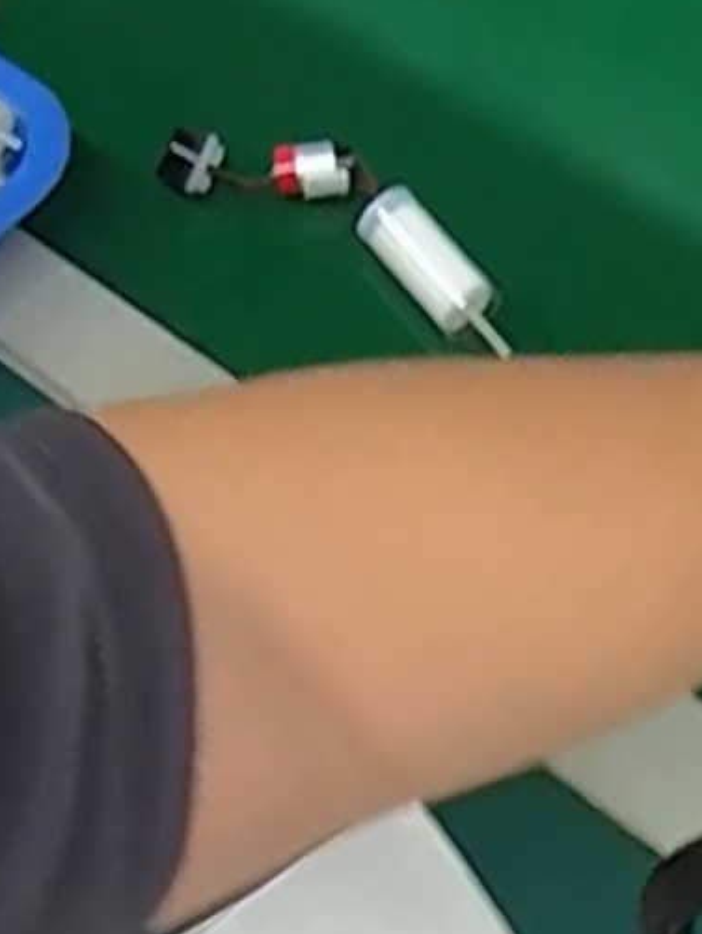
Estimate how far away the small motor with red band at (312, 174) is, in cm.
48.6
